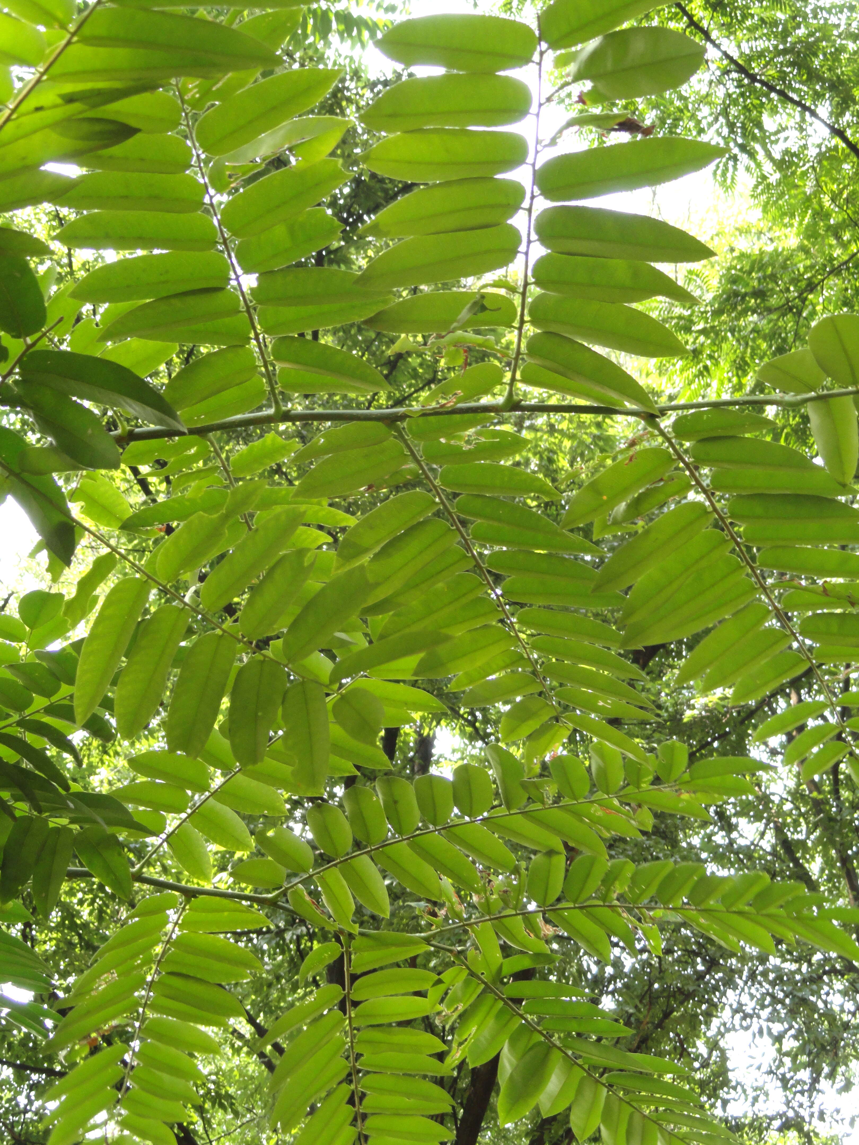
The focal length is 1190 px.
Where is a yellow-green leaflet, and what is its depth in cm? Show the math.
Position in the image: (108, 642)
Opposite edges: (76, 719), (135, 577)
Span in the image = √((135 − 76)² + (719 − 577)²) = 154 px
Real span ≈ 6.6 cm
Distance = focal length × real span / span in the image = 1190 × 6.6 / 154 = 51.0 cm
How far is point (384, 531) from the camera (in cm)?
52.8
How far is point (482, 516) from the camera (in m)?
0.550
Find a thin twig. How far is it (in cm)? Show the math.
Position in the image: (526, 259)
Opposite edges: (509, 406), (543, 49)
Span in the image = √((543 − 509)² + (406 − 49)²) = 359 px
Real span ≈ 14.2 cm
Distance = focal length × real span / span in the image = 1190 × 14.2 / 359 = 47.1 cm
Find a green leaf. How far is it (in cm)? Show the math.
Position in the image: (176, 38)
Opposite edges: (87, 22), (277, 58)
Span in the image = √((277 − 87)² + (58 − 22)²) = 193 px
Real span ≈ 5.8 cm
Distance = focal length × real span / span in the image = 1190 × 5.8 / 193 = 35.8 cm
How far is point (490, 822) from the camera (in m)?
0.644
